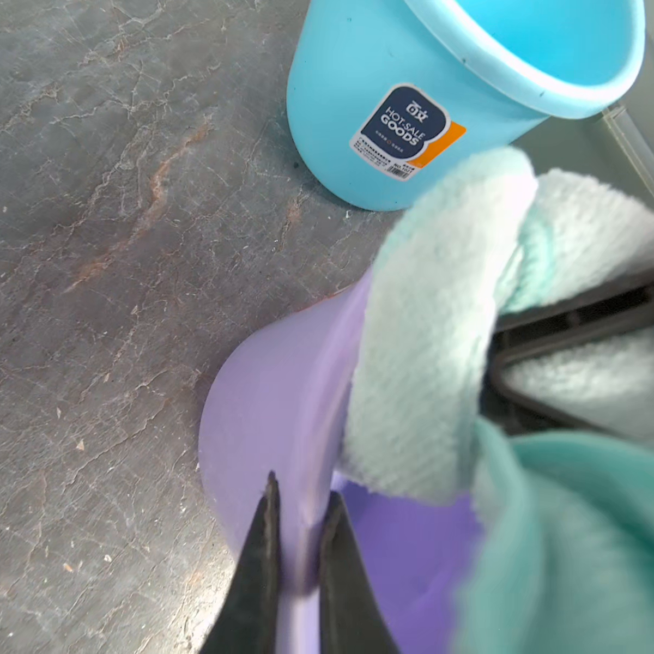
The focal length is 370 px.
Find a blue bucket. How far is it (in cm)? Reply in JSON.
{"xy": [420, 83], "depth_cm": 20.6}
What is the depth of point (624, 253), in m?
0.081
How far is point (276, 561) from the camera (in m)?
0.070
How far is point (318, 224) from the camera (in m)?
0.333
